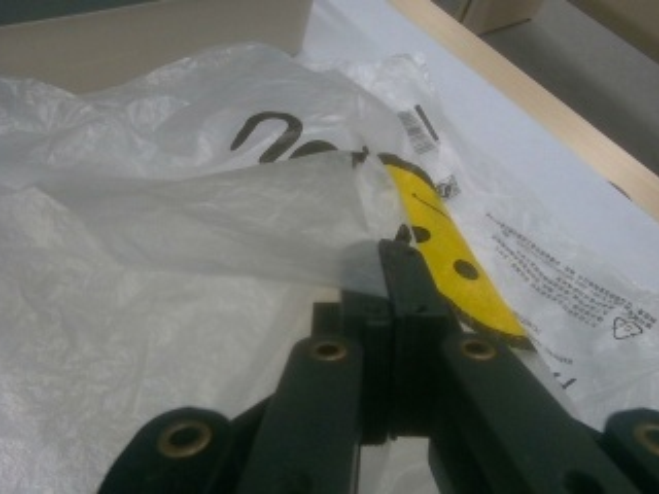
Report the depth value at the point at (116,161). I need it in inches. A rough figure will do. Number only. 11
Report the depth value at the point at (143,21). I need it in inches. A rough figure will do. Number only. 11
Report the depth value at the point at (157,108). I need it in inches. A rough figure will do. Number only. 11
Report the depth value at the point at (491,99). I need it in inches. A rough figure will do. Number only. 16
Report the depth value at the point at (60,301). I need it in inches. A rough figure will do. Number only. 9
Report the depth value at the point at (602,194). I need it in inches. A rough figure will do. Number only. 15
